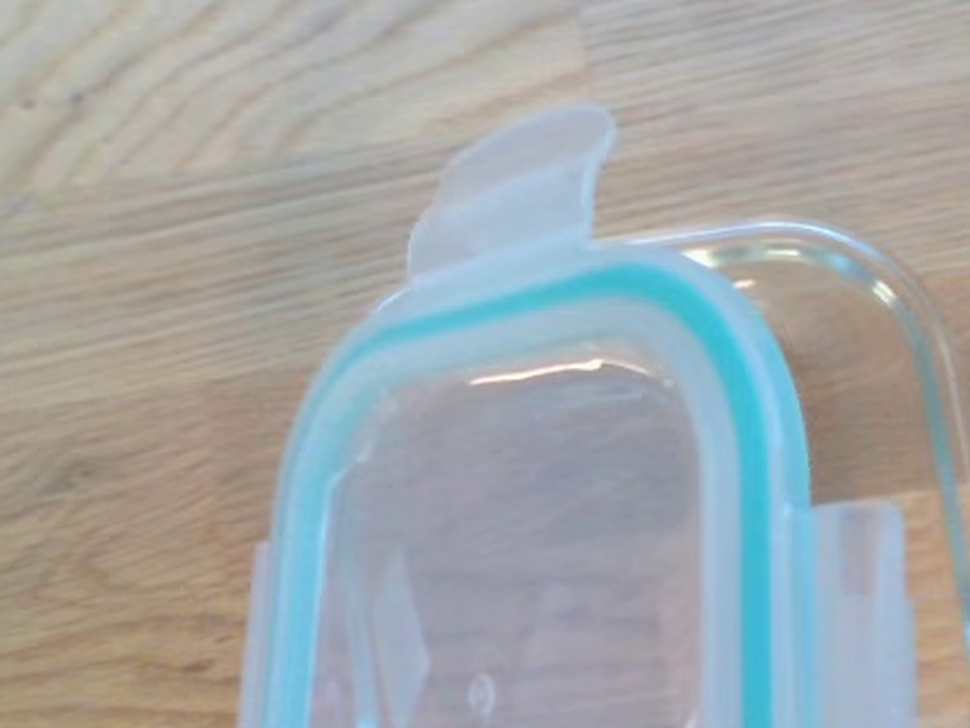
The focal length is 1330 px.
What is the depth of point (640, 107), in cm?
32.7
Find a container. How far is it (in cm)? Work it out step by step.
Position in the image: (602, 635)
Endpoints: (285, 457), (968, 457)
Apparent size = 968 - 285 = 683 px
True size ≈ 16.2 cm
Depth = focal length * true size / apparent size = 1330 * 16.2 / 683 = 31.5 cm
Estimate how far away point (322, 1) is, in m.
0.329
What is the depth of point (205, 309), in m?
0.318
